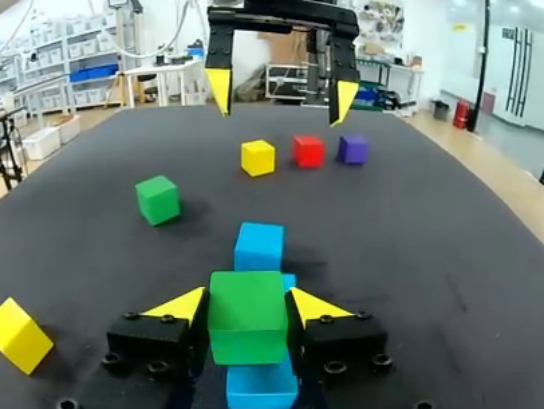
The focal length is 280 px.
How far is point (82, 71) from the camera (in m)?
3.696
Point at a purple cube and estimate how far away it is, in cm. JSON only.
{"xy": [351, 145], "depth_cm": 35.2}
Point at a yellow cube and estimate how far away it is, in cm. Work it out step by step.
Position in the image: (256, 152)
Opposite edges: (241, 158), (275, 158)
Size in pixels = 275 - 241 = 34 px
True size: about 3.9 cm
Depth = focal length * true size / size in pixels = 280 * 3.9 / 34 = 32.1 cm
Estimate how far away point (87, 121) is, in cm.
333.7
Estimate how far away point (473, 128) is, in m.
3.396
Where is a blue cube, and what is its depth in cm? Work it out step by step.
Position in the image: (259, 244)
Opposite edges: (236, 245), (282, 249)
Size in pixels = sqrt((282 - 236)^2 + (249 - 245)^2) = 46 px
True size: about 2.9 cm
Depth = focal length * true size / size in pixels = 280 * 2.9 / 46 = 17.7 cm
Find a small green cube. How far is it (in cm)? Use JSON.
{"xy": [247, 315], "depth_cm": 9.5}
